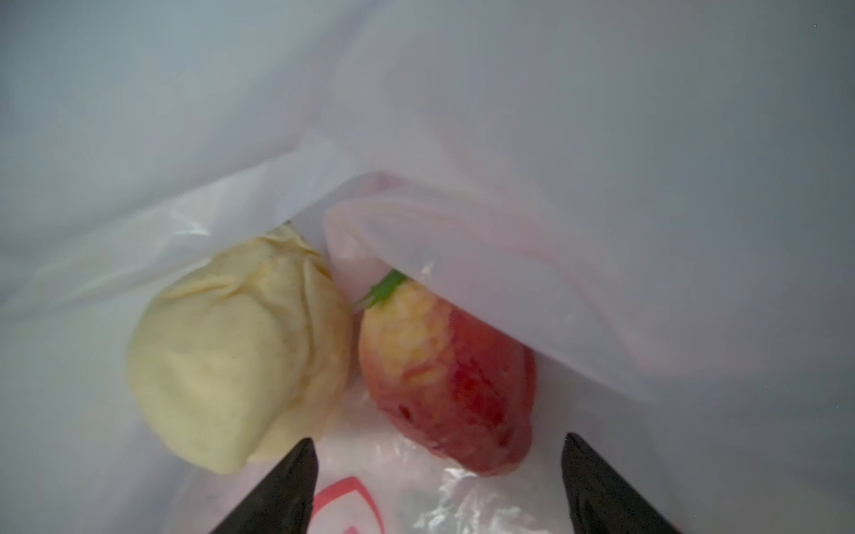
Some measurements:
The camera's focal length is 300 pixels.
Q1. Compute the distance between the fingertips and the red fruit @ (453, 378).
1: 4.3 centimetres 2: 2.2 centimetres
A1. 2: 2.2 centimetres

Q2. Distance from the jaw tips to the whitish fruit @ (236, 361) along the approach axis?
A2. 1.4 centimetres

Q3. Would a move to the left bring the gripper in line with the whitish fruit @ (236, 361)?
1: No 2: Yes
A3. 2: Yes

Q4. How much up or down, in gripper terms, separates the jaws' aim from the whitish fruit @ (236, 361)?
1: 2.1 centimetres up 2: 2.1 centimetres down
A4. 1: 2.1 centimetres up

